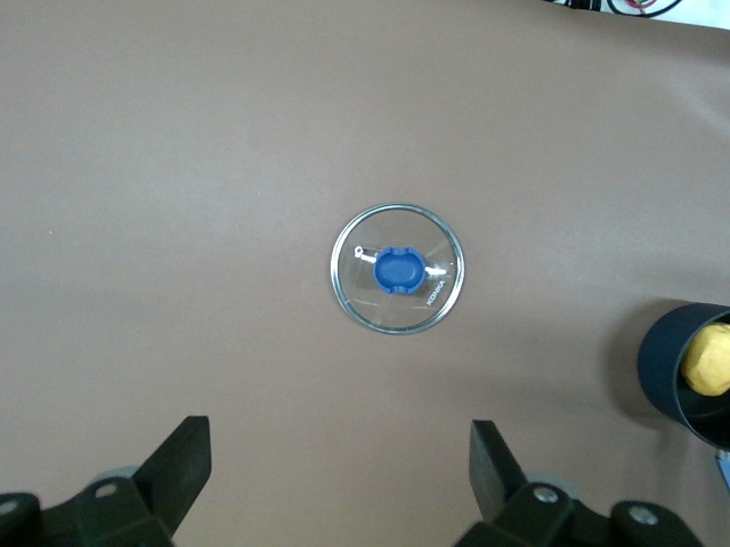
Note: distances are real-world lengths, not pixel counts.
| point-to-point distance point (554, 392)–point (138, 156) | 63.7 centimeters |
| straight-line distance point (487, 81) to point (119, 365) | 62.0 centimeters |
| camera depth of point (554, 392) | 58.5 centimeters |
